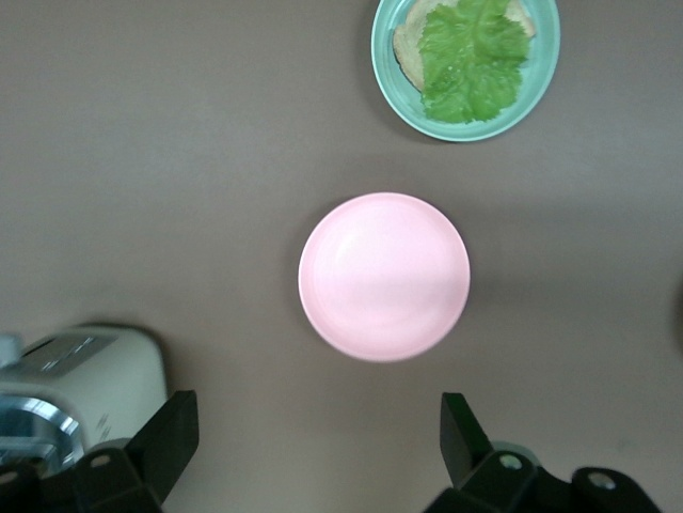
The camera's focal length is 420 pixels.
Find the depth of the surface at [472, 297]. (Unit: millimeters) 511 mm
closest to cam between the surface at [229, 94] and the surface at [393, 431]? the surface at [229, 94]
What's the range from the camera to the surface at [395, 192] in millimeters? 488 mm
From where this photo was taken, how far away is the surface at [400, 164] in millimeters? 481 mm
